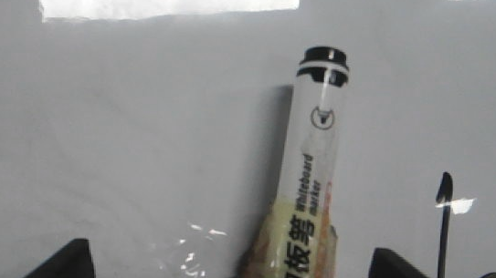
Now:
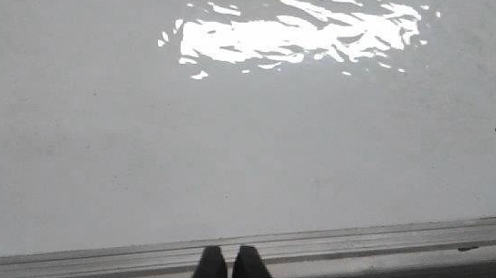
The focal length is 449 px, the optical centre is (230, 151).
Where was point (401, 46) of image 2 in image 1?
out of view
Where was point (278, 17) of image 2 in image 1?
out of view
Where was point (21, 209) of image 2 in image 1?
out of view
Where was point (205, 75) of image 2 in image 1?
out of view
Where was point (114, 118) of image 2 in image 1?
out of view
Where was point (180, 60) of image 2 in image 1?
out of view
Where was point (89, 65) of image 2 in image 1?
out of view
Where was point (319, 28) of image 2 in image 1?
out of view
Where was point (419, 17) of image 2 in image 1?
out of view
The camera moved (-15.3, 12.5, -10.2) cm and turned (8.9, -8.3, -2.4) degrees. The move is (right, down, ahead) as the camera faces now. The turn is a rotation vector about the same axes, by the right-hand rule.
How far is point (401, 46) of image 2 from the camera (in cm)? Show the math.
Same point in image 1: out of view, so can't triangulate
Estimated depth ≈ 19.9 cm
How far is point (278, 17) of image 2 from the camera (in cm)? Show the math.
Same point in image 1: out of view, so can't triangulate
Estimated depth ≈ 19.4 cm
